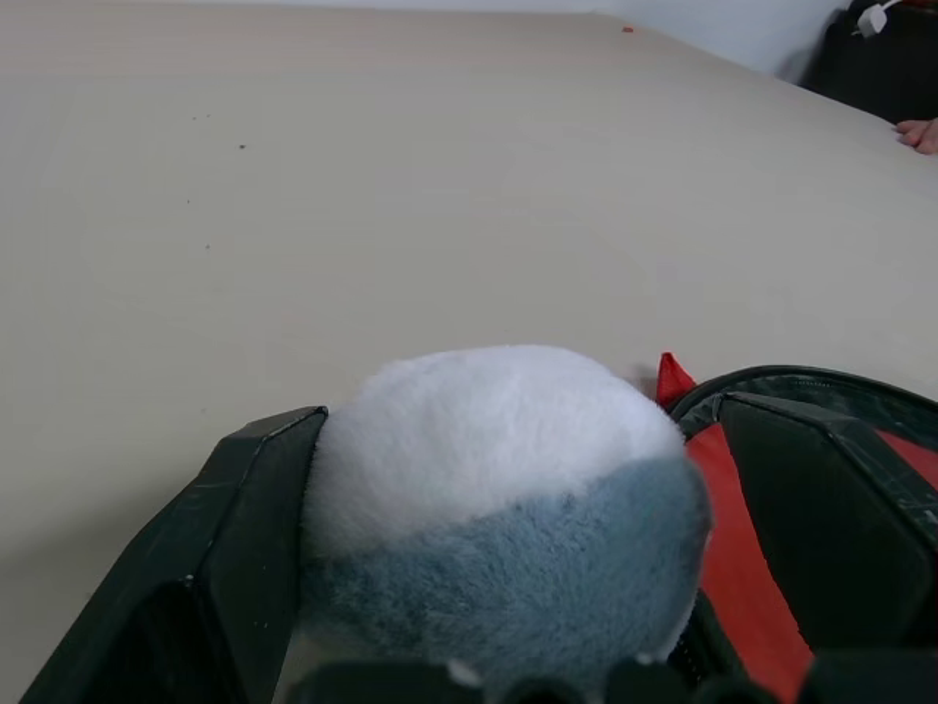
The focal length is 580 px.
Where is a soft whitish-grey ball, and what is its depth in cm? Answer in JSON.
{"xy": [497, 486], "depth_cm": 7.7}
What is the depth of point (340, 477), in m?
0.08
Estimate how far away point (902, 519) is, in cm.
6.1
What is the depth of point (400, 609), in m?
0.07
